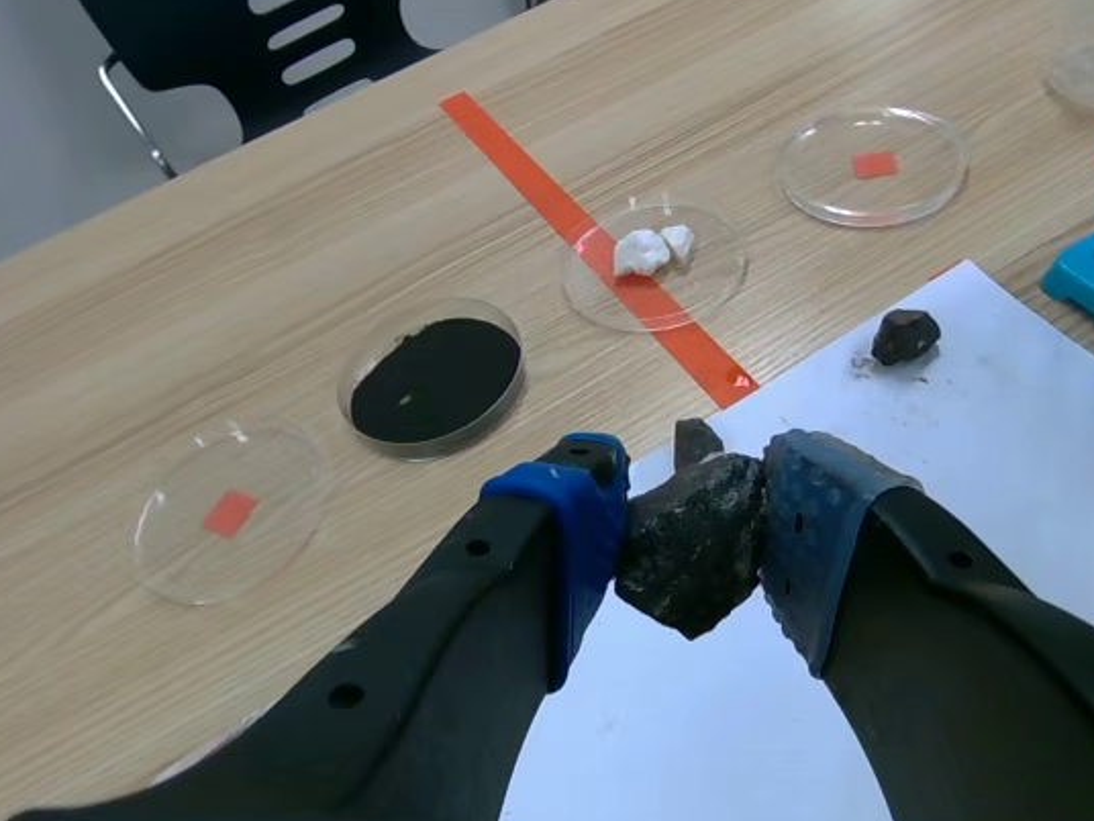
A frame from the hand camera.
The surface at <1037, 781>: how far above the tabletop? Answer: about 186 millimetres
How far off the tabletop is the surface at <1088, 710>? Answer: about 195 millimetres
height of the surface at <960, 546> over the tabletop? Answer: about 179 millimetres
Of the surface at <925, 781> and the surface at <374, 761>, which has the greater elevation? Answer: the surface at <374, 761>
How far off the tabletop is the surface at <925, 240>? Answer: about 0 millimetres
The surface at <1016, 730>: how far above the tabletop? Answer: about 186 millimetres
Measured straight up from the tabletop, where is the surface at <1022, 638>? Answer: about 190 millimetres
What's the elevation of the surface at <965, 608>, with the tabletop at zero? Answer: about 185 millimetres
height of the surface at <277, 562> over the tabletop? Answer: about 0 millimetres
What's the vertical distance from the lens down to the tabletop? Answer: about 274 millimetres
